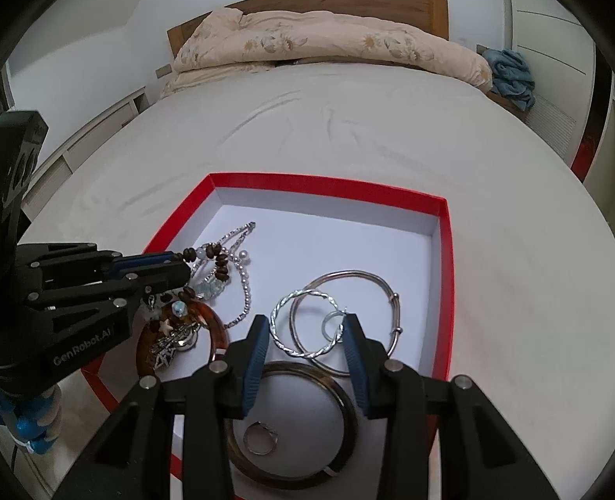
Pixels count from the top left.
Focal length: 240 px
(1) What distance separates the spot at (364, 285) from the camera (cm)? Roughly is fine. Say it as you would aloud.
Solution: fifteen centimetres
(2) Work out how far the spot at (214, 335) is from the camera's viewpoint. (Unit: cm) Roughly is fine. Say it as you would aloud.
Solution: fourteen centimetres
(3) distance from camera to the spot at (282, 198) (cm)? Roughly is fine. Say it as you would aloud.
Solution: twenty centimetres
